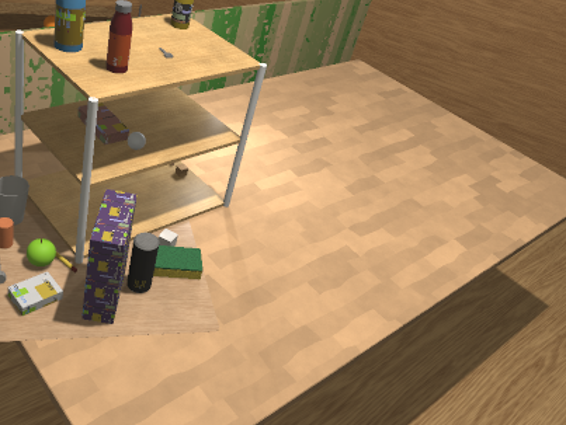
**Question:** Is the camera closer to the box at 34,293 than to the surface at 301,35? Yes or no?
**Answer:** Yes.

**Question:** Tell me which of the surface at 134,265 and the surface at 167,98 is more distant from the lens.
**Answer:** The surface at 167,98.

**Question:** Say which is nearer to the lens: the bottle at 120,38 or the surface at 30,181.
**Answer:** The bottle at 120,38.

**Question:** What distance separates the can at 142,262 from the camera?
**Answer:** 1.21 m.

